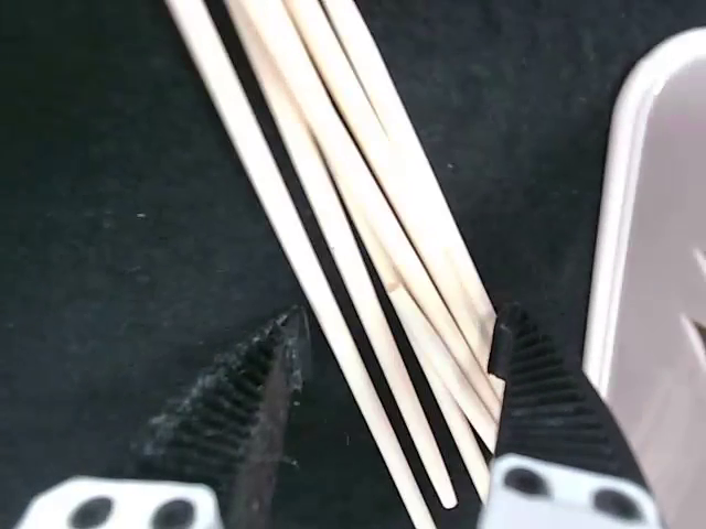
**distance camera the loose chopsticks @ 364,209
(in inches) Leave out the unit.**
4.5

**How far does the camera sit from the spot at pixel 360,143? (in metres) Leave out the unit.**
0.110

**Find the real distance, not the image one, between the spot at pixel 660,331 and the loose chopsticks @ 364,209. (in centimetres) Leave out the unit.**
8.5

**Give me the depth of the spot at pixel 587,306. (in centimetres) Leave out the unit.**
13.8

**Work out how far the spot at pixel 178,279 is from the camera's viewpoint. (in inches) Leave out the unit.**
4.5

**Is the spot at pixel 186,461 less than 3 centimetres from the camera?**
no

